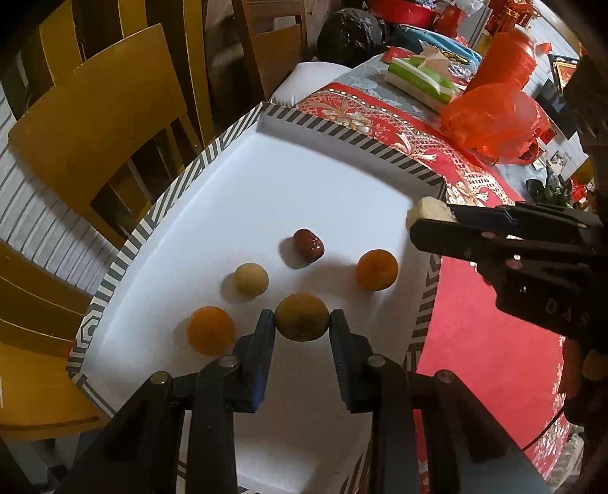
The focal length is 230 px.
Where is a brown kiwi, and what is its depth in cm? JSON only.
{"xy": [302, 317], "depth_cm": 11.0}
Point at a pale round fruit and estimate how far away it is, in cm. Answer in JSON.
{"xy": [250, 279], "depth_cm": 15.7}
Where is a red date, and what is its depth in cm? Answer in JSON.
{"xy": [307, 245], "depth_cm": 17.7}
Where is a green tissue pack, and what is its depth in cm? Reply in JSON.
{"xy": [418, 77], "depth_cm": 32.9}
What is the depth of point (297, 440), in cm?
13.0
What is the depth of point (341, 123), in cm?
27.9
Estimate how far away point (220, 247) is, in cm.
18.4
